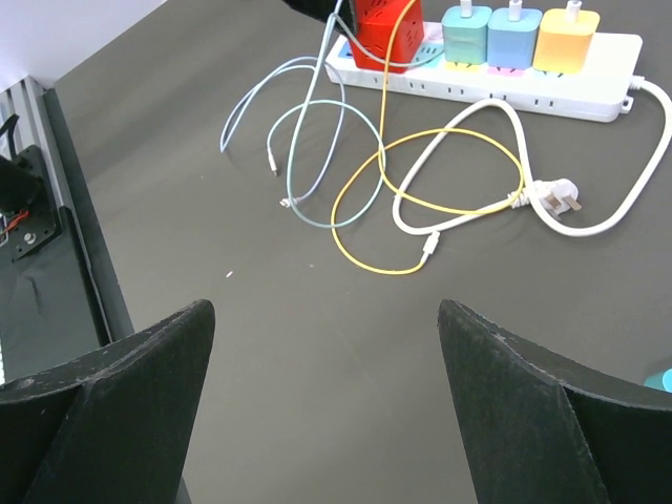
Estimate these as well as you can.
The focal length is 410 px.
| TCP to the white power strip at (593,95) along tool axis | 0.253 metres |
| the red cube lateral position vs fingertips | 0.047 metres to the right |
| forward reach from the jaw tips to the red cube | 0.335 metres |
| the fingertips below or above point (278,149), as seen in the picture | below |
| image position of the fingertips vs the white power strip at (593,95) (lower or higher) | lower |
